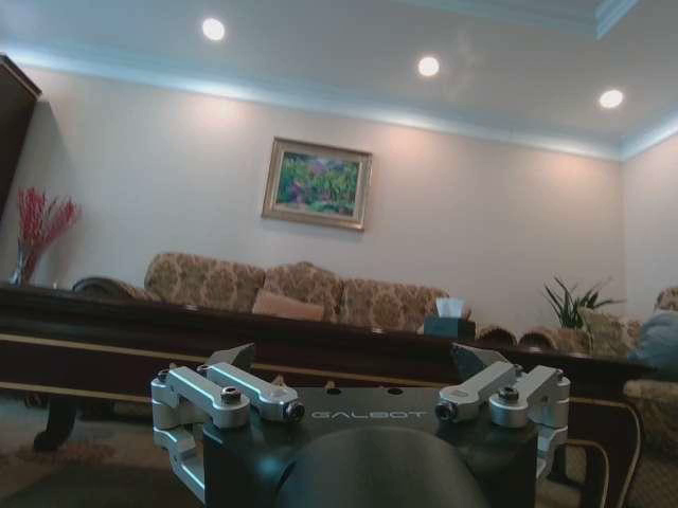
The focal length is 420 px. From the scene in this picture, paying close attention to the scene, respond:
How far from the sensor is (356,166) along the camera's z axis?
3.36 meters

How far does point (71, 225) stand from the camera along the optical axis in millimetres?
3016

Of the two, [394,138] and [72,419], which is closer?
[72,419]

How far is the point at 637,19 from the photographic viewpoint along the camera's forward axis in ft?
8.08

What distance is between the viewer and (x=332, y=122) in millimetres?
3430

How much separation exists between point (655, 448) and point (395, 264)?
2068 mm

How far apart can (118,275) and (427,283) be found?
228.3 cm

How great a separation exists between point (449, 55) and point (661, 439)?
2.61m

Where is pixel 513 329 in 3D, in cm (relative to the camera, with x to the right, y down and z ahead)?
(138.8, 55.9, 319.5)

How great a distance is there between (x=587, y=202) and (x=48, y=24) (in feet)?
14.87

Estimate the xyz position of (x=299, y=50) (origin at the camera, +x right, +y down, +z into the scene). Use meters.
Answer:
(-0.256, -1.541, 3.059)

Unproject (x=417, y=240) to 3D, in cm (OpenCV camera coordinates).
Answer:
(66.6, -13.3, 329.2)

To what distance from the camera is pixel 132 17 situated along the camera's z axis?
291.5cm

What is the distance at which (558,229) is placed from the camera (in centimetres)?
344.9

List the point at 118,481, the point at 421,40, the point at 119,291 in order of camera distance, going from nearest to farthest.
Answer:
the point at 118,481 < the point at 119,291 < the point at 421,40

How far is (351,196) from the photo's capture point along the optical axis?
330.8cm

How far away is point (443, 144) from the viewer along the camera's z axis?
3.50 m

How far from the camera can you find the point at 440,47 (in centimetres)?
286.4

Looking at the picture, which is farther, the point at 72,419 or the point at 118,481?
the point at 72,419

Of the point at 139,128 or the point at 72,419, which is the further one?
the point at 139,128

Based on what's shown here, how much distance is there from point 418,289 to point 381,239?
21.70 inches

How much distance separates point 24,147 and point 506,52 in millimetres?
3592

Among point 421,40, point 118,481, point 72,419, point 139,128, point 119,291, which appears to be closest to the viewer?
point 118,481
